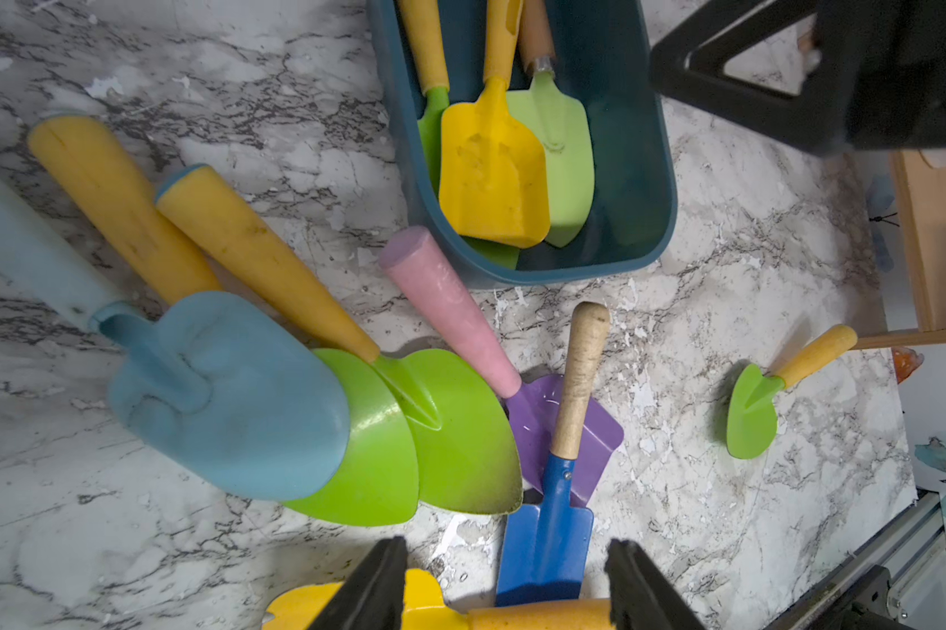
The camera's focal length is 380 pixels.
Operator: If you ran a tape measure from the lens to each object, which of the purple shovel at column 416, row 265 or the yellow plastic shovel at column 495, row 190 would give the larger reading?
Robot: the yellow plastic shovel
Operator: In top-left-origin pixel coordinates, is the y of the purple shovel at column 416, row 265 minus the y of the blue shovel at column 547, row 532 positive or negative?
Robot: negative
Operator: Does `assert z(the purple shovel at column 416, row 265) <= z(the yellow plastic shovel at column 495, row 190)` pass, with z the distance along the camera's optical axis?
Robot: yes
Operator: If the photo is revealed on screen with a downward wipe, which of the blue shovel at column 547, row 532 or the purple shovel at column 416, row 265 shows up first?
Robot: the purple shovel
